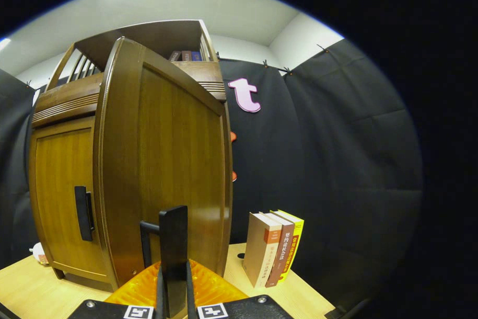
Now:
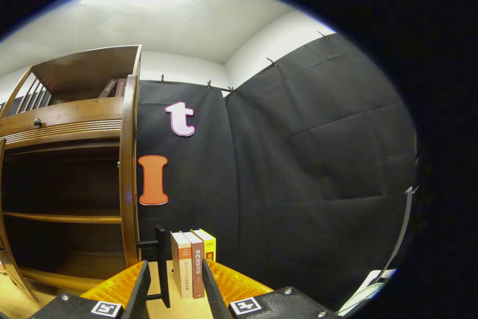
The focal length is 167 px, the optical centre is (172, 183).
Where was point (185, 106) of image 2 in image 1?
[247, 83]
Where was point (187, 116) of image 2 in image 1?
[251, 93]
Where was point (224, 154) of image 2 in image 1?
[291, 133]
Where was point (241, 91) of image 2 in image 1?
[298, 72]
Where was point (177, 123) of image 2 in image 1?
[243, 98]
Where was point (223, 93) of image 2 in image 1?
[281, 73]
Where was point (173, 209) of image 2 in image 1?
[242, 190]
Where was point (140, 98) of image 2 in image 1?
hidden
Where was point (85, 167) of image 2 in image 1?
hidden
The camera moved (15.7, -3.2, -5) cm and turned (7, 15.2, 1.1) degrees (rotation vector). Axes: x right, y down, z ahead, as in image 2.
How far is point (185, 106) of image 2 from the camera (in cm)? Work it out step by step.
Match in image 1: (247, 83)
Lens distortion: too large to triangulate
Depth by eye ≈ 114.6 cm
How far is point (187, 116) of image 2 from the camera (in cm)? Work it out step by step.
Match in image 1: (251, 93)
Lens distortion: too large to triangulate
Depth by eye ≈ 114.4 cm
